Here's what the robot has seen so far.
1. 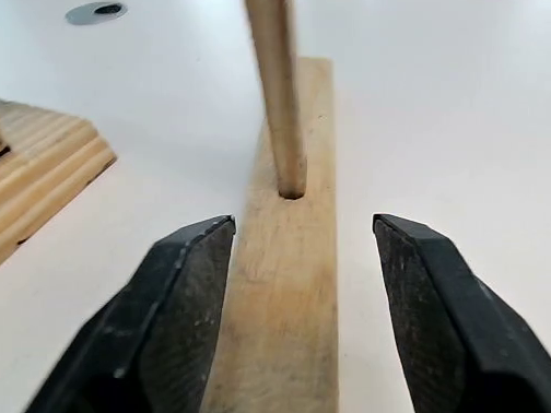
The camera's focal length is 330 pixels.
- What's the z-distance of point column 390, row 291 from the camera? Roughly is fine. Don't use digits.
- Eight centimetres.
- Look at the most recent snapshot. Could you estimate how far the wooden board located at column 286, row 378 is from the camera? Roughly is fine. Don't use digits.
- Eight centimetres.
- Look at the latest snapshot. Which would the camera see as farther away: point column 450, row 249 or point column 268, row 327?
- Point column 268, row 327.
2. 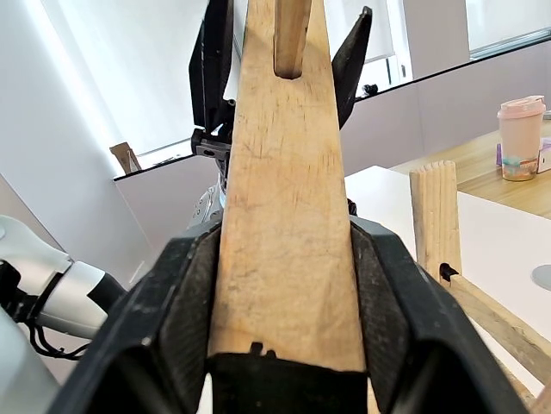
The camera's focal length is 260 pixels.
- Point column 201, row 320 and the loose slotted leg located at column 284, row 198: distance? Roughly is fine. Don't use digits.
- Four centimetres.
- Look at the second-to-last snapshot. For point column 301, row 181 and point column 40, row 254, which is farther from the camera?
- Point column 40, row 254.
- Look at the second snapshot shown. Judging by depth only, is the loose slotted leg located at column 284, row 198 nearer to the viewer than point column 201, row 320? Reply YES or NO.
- NO.
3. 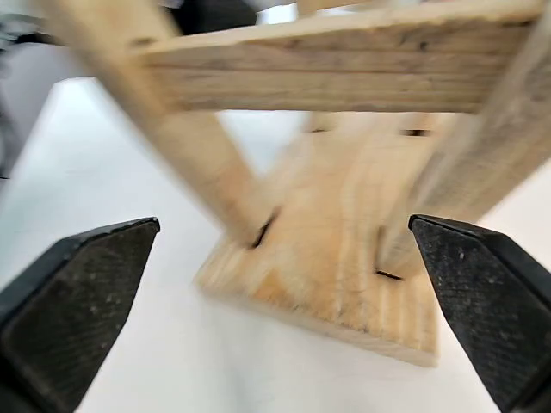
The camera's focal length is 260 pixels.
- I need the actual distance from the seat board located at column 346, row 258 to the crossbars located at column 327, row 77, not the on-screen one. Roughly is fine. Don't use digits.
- Eleven centimetres.
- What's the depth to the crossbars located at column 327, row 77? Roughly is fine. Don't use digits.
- Seven centimetres.
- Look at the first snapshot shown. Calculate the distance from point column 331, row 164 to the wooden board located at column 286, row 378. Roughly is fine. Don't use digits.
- Nine centimetres.
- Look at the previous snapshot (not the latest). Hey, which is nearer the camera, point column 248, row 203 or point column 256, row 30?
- Point column 248, row 203.
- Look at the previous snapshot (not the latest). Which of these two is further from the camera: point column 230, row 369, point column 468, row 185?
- Point column 468, row 185.
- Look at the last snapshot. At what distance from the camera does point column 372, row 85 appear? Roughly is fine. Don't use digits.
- Seven centimetres.
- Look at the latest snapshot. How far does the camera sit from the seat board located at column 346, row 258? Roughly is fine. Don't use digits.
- Fifteen centimetres.
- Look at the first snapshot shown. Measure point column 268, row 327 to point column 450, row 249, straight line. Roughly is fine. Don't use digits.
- Five centimetres.
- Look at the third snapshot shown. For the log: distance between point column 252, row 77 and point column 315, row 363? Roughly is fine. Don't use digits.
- Fourteen centimetres.
